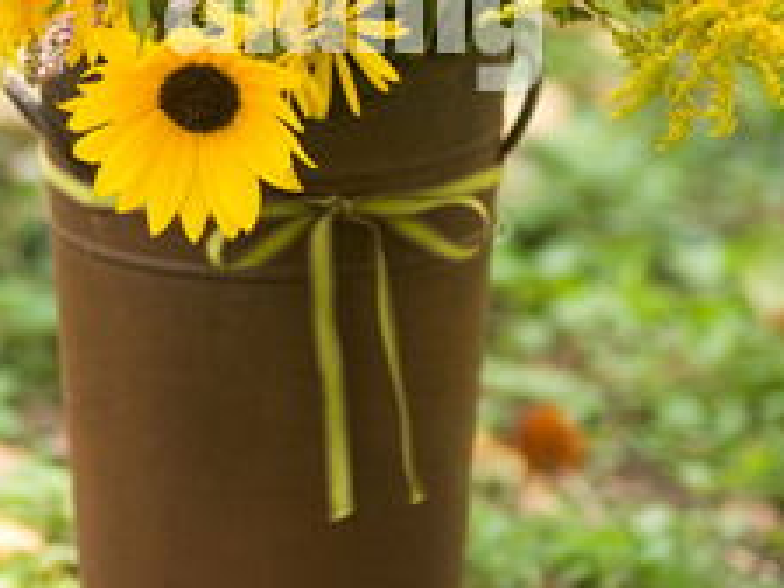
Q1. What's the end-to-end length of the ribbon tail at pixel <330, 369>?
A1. 0.15 m

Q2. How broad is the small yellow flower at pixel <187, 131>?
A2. 0.11 m

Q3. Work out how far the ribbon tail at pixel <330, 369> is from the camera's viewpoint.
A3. 1.37 m

